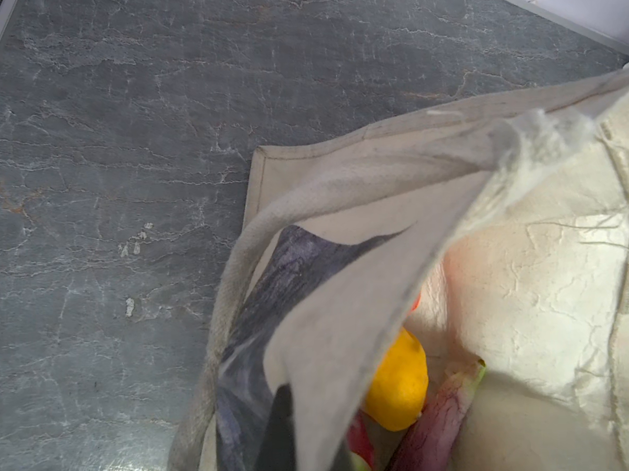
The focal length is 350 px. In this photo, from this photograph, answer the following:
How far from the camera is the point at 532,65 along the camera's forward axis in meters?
0.500

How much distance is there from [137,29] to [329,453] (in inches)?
15.86

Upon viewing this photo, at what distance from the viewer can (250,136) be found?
14.24 inches

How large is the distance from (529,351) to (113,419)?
34.2cm

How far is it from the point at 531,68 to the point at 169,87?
0.484m

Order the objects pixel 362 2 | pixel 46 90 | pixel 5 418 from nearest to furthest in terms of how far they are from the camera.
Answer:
pixel 5 418 < pixel 46 90 < pixel 362 2

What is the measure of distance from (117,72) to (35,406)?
28.2cm

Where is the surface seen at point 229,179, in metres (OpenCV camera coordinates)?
(-0.086, -0.053, 0.349)

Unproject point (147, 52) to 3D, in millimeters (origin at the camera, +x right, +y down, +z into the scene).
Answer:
(-170, -174, 339)

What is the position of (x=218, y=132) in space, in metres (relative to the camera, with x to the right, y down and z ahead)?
(-0.098, -0.100, 0.352)

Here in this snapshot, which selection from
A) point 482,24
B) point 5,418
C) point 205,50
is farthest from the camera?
point 482,24

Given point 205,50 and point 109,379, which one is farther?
point 205,50

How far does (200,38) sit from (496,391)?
418 millimetres

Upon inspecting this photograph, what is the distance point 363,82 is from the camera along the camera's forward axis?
41.1cm

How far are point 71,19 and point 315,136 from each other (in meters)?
0.266

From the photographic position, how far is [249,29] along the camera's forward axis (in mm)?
376

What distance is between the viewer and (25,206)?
292mm

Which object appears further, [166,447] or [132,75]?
[132,75]

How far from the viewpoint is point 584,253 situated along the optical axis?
264 millimetres

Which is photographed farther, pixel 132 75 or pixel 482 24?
pixel 482 24

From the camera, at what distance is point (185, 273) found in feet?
1.070

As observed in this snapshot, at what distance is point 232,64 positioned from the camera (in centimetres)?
36.5

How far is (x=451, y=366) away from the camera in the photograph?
335 millimetres
